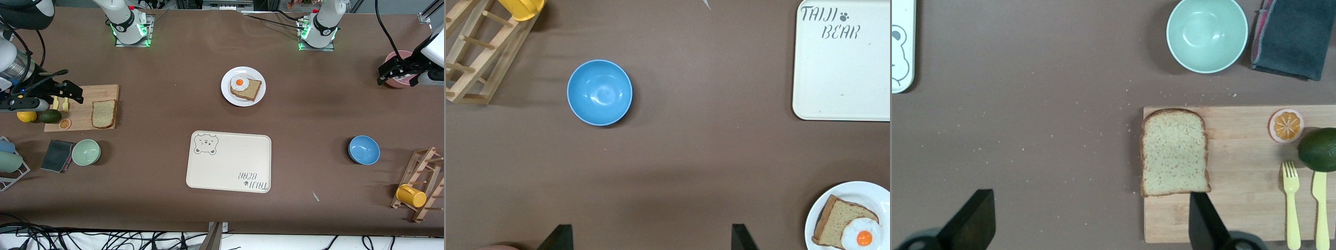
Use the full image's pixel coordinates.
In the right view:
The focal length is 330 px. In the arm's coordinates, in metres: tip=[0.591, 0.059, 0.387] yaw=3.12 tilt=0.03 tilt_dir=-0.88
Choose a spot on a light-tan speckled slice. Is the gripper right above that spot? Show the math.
Light-tan speckled slice: pixel (1174, 152)
Where the gripper would land: (1111, 92)
Error right in the image ≈ 0.100 m
Error up in the image ≈ -0.094 m
Image right, in the arm's axes = (cos(yaw), sin(yaw)) = (cos(3.12), sin(3.12)) = (-1.000, 0.022)
Image up, in the arm's axes = (-sin(yaw), cos(yaw)) = (-0.022, -1.000)
Move = error right × image right + error up × image up = 0.100 × (-1.000, 0.022) + (-0.094) × (-0.022, -1.000) = (-0.098, 0.096) m
Target = tip + move = (0.591, 0.059) + (-0.098, 0.096) = (0.493, 0.155) m
Distance to move = √((-0.098)² + 0.096²) = 0.137 m
Lined up (within 0.02 m)? 0.137 ≥ 0.02, so no
